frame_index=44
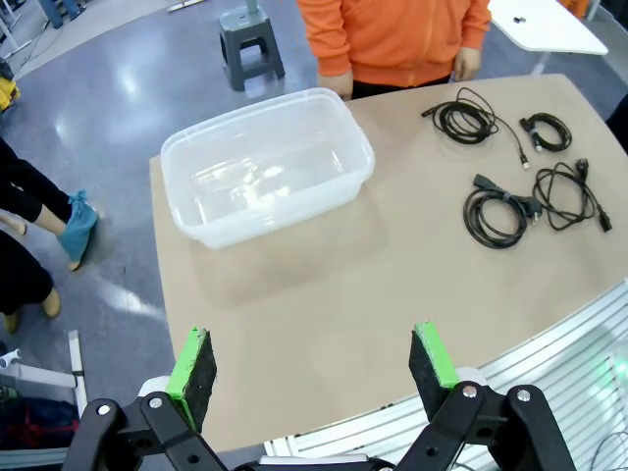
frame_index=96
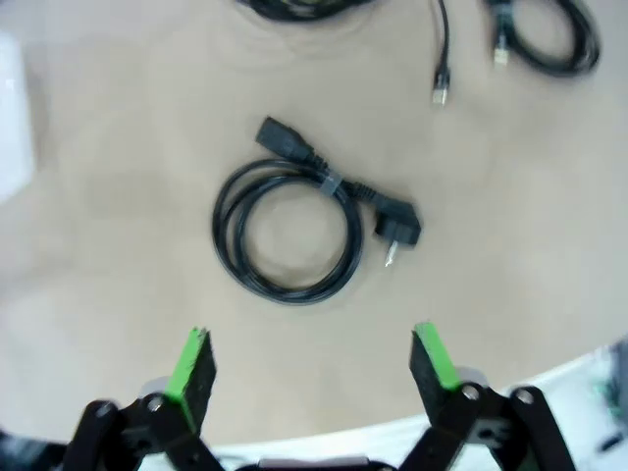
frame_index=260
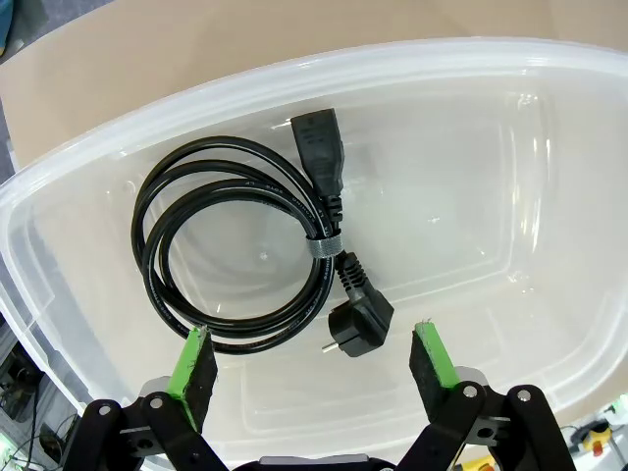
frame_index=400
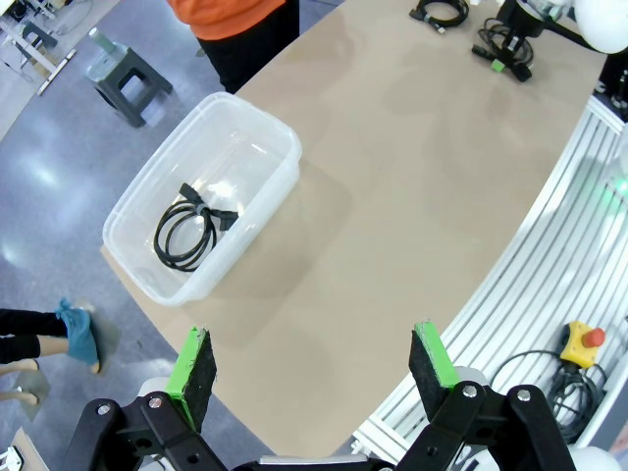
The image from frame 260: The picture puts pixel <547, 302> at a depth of 22 cm.
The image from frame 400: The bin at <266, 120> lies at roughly 53 cm from the camera.
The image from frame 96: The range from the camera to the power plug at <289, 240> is 30 cm.
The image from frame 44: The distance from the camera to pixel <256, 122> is 62 cm.
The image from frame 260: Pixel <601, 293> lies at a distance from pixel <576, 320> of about 3 cm.
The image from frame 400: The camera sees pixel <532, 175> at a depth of 55 cm.
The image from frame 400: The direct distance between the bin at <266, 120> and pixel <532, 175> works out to 48 cm.
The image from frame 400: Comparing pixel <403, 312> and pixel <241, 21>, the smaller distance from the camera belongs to pixel <403, 312>.
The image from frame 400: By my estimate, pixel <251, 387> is 55 cm from the camera.
